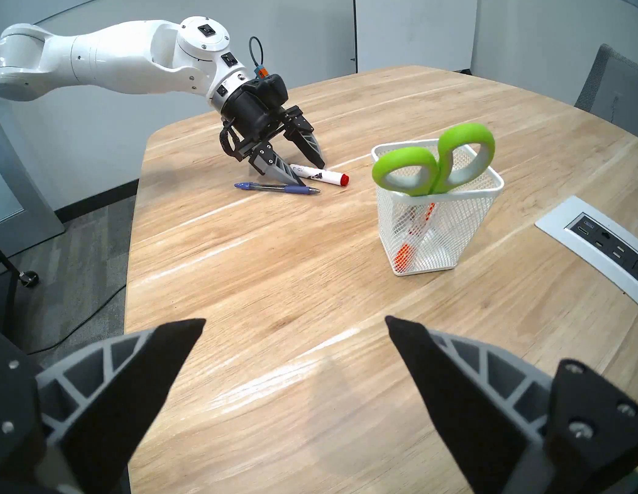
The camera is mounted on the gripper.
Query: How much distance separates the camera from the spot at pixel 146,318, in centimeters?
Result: About 29.4 cm.
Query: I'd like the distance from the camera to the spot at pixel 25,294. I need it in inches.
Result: About 51.2 in.
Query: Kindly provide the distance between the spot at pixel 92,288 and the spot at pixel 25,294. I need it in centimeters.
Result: About 46.9 cm.
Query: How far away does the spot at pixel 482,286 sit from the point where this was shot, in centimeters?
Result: About 30.0 cm.
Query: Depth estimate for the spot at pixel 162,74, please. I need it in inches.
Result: About 14.6 in.
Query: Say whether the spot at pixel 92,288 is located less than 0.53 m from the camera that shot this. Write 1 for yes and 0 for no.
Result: 0
